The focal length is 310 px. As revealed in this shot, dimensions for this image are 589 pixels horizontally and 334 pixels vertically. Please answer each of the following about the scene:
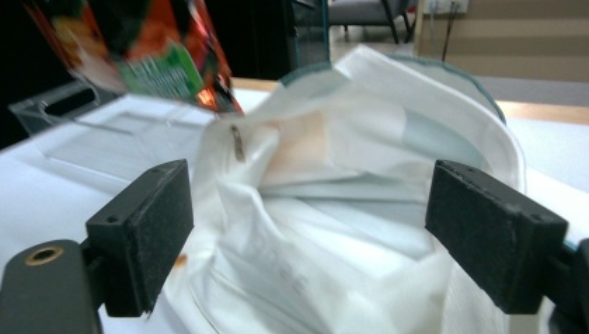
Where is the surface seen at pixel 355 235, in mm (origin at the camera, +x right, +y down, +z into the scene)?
(52, 58, 261)

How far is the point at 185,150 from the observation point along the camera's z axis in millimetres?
420

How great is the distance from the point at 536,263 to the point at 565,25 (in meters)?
1.569

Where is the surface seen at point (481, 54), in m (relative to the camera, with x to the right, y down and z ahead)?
(0.820, -0.494, 1.330)

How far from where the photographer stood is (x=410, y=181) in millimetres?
279

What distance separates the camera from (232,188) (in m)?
0.221

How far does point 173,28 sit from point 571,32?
1558 mm

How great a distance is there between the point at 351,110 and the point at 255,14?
131.6 cm

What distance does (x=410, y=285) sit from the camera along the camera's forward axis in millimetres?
169

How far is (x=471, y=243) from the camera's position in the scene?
80mm

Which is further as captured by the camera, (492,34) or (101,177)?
(492,34)

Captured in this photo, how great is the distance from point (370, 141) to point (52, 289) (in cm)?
26.8

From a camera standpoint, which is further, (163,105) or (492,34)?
(492,34)

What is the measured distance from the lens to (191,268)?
9.11 inches

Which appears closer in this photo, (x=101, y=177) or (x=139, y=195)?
(x=139, y=195)

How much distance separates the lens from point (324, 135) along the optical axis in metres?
0.319

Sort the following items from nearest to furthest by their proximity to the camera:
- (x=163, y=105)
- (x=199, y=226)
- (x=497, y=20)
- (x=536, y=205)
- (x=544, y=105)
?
(x=536, y=205) → (x=199, y=226) → (x=544, y=105) → (x=163, y=105) → (x=497, y=20)

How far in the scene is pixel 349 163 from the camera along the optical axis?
0.299 metres

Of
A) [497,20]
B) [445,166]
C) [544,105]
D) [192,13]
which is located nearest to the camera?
[445,166]

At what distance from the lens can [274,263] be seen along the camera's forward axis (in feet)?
0.548

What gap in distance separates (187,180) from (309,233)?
0.607 feet

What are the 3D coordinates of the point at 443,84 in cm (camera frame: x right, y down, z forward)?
(9.3, -5.1, 18.9)

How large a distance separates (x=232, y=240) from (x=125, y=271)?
0.132 meters
